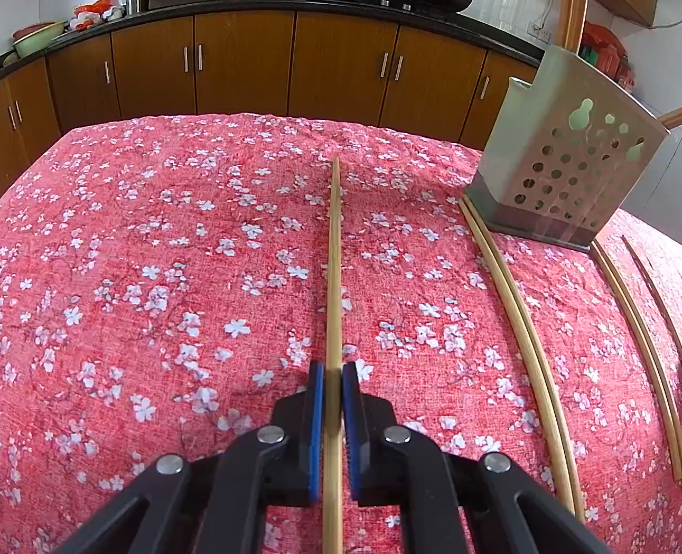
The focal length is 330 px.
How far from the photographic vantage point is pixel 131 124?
0.861 ft

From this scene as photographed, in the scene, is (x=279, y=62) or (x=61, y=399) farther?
(x=279, y=62)

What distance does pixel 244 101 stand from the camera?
43.64 inches

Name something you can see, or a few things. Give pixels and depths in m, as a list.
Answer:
- chopstick [333, 277]: 0.159 m

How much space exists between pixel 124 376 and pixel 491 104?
149.2cm

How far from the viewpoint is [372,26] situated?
91.5cm

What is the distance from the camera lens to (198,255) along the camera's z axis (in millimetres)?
159

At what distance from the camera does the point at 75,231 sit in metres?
0.157

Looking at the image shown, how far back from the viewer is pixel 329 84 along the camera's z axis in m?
1.091

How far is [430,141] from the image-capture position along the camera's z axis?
304 millimetres

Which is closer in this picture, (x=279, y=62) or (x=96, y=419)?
(x=96, y=419)

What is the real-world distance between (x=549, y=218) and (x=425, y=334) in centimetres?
15.2

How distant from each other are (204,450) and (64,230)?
0.174m

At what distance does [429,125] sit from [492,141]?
119.4cm

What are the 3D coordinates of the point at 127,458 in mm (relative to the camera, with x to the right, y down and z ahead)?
(-80, 67, 87)

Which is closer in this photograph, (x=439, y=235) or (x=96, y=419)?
(x=96, y=419)

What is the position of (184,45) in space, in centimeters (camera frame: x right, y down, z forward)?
(-57.4, -88.0, 88.2)

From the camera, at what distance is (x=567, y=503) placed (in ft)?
0.298
